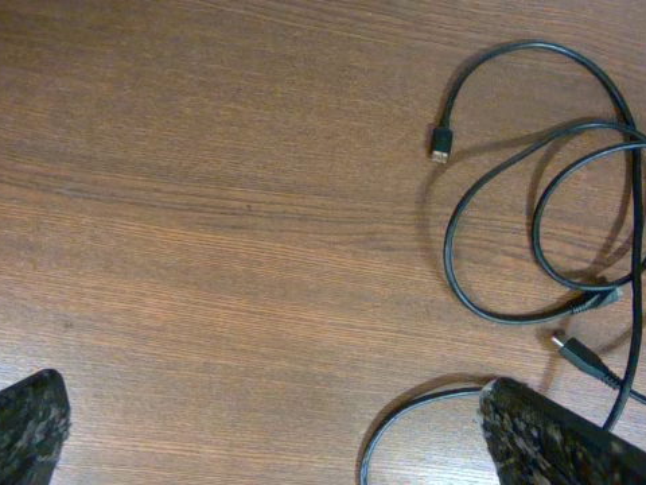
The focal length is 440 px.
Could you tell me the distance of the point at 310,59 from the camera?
353mm

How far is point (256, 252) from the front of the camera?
33.4 centimetres

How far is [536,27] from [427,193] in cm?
17.4

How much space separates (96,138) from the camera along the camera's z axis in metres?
0.323

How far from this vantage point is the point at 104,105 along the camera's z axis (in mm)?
326

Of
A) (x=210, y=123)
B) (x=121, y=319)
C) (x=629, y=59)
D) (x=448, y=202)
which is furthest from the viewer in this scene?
(x=629, y=59)

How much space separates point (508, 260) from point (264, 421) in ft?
0.752

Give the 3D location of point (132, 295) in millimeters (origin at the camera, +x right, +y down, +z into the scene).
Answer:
(-144, 40, 319)

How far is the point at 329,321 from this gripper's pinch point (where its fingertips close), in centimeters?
24.6

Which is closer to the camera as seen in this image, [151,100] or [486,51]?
[151,100]

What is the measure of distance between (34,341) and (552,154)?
434mm

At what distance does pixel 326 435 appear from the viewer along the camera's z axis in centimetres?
33.2

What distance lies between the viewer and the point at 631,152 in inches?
15.18

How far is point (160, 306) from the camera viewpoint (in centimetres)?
32.1

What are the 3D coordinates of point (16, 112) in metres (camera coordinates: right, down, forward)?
(-0.236, -0.100, 0.316)

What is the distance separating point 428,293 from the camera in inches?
13.84

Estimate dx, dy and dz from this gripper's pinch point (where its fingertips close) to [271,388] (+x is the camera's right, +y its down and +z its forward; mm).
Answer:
(-31, 77, 234)

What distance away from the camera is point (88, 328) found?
1.024 feet

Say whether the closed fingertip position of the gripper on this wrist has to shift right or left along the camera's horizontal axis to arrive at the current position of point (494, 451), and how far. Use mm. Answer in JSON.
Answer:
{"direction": "right", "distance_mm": 46}

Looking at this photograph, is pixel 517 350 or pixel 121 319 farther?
pixel 517 350

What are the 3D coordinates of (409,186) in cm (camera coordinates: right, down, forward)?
(6.8, -4.5, 35.6)

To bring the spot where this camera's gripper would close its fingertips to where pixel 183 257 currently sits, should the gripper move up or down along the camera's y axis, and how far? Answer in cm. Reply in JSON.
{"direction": "up", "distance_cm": 2.2}

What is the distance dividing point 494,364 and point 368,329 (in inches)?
4.12

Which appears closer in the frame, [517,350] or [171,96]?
[171,96]

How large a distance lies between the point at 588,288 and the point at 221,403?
30.3cm

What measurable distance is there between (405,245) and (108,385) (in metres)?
0.250

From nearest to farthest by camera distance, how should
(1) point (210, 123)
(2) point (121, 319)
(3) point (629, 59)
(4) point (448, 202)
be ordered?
(2) point (121, 319) < (1) point (210, 123) < (4) point (448, 202) < (3) point (629, 59)
